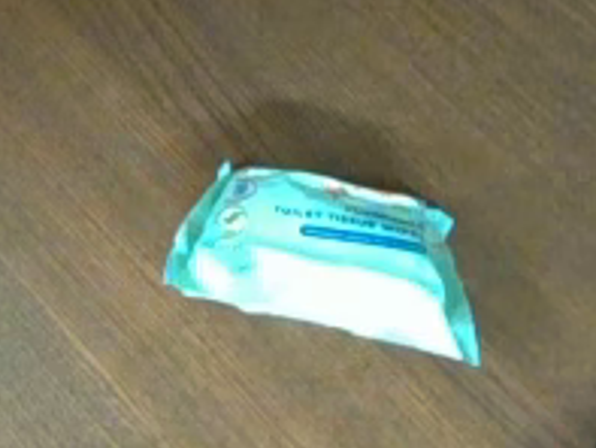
Depth reading at the wipes pack located at (x=325, y=258)? I need it in inches. A rough figure will do. Answer: Roughly 16 in.
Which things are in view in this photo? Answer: a pack of wipes, a wood-grain surface
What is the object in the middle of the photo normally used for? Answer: wiping and cleaning oneself
Need depth of the spot at pixel (x=325, y=270) from the camera. I need it in inches. A rough figure will do. Answer: Roughly 16 in.
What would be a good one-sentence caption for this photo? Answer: A turquoise and white pack of toilet tissue wipes lies on a brown wooden surface.
